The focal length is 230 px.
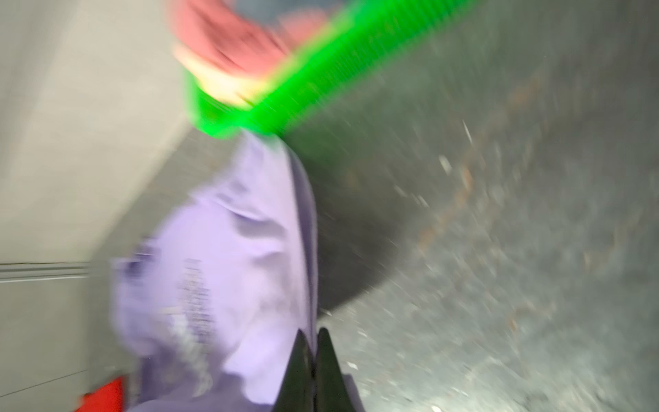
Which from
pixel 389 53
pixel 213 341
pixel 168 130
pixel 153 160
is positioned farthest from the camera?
pixel 153 160

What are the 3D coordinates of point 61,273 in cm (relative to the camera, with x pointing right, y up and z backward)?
(-77.6, -19.4, -70.5)

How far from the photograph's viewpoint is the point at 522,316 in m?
0.182

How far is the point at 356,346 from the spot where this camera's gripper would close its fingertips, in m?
0.181

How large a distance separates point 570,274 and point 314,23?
11.62 inches

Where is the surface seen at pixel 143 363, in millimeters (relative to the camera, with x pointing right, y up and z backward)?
(-311, -266, -417)

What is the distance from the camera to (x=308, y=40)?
236 millimetres

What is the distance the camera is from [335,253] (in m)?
0.274

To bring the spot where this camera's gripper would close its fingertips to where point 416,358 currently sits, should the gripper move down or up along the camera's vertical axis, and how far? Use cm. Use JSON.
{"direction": "down", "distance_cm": 8.3}

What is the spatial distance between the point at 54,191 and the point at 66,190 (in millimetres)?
21

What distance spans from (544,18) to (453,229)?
189 millimetres

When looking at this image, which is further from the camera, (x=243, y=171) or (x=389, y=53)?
(x=243, y=171)

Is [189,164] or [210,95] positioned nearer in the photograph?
[210,95]

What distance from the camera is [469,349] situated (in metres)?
0.196

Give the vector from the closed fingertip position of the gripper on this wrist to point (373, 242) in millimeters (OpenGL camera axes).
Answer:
(65, 13, -158)

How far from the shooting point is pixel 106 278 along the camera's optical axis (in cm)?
60.7

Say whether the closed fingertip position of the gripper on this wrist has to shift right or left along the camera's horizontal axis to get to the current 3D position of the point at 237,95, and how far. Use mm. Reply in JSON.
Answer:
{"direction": "left", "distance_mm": 92}

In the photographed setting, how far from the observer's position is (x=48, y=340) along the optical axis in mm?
628

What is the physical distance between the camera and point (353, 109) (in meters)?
0.290

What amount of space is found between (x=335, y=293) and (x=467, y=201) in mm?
162

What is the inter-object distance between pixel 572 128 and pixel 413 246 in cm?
15.1

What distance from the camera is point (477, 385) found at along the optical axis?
0.625 ft

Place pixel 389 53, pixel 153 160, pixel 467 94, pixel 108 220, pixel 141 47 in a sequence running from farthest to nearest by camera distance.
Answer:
pixel 108 220
pixel 153 160
pixel 141 47
pixel 389 53
pixel 467 94

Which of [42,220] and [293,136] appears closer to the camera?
[293,136]

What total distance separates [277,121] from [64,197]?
1.971 feet

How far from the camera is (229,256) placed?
1.108ft

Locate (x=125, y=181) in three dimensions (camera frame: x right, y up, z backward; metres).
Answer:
(-0.475, 0.057, -0.577)
